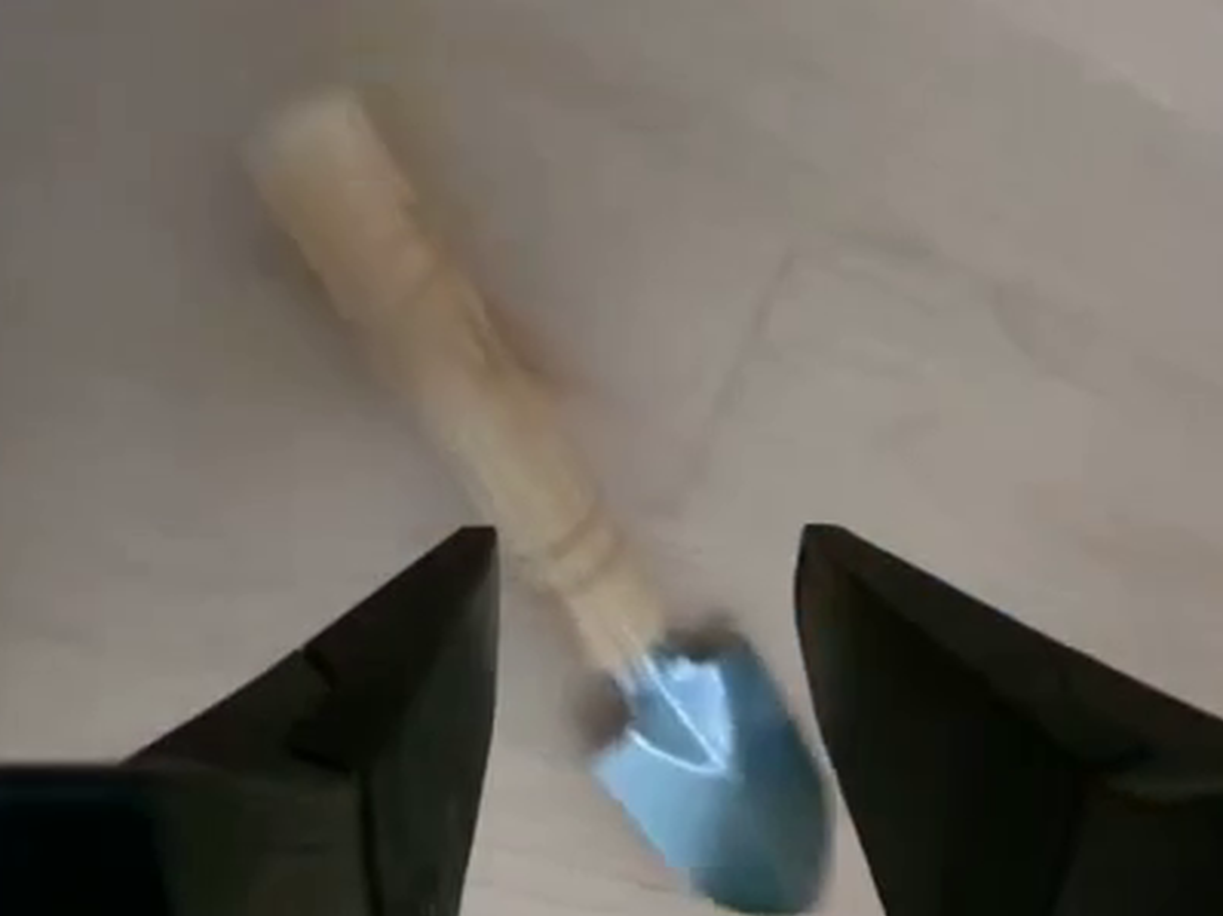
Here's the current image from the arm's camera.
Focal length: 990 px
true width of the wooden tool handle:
0.016 m
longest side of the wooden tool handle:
0.098 m
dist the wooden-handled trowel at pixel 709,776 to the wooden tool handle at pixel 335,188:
0.118 m
